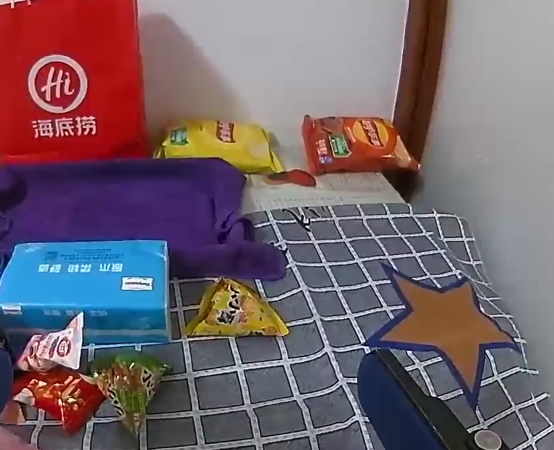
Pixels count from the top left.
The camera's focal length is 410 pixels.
viewer distance to the yellow triangular packet at [237, 309] (mm):
344
the purple towel at [110, 212] depth value (mm):
489
point-to-point distance the red paper bag at [60, 79]–the purple towel at [110, 212] (mm):
193
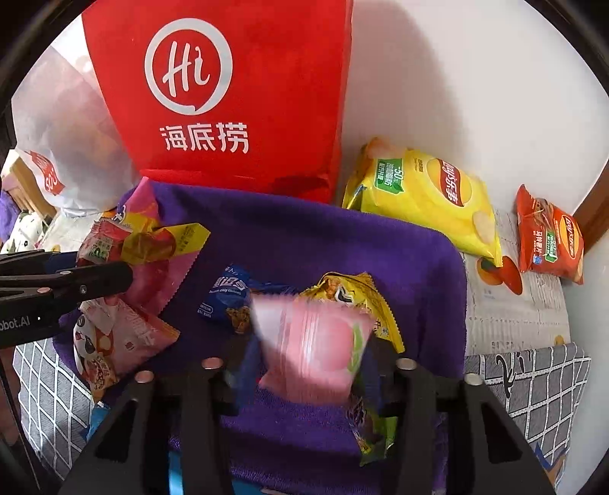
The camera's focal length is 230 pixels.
viewer distance to the spot at pixel [381, 173] (mm):
197
the yellow packet at [353, 293] depth value (mm):
132
point-to-point distance the spot at pixel [465, 196]–the red bag at [236, 95] (mm):
230
